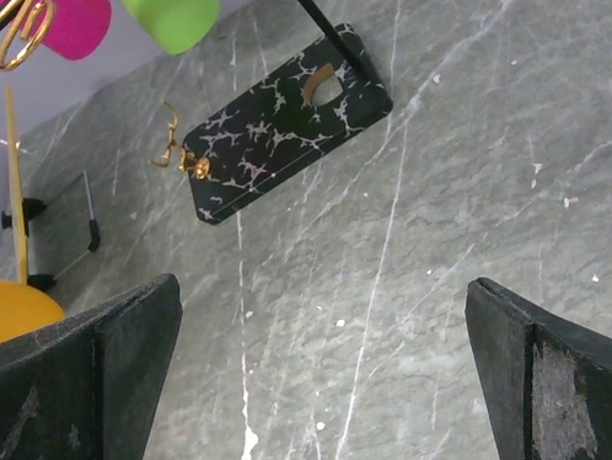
Along the camera's viewing axis, the spot at (511, 411) is 11.0 centimeters out.
From the viewpoint of this photo, the spot at (562, 51) is 42.8 centimeters away.
When the spot at (255, 172) and the spot at (81, 455) are compared by camera distance, the farther is the spot at (255, 172).
The distance from the camera to the spot at (237, 19) is 69.9 centimeters.
Seen from the camera, the spot at (424, 73) lies at a depth of 50.1 centimeters.
Going straight from the spot at (81, 455) to the spot at (562, 51) covers 48.3 centimeters.
From where the picture was taken, the spot at (515, 166) is about 41.8 centimeters away.
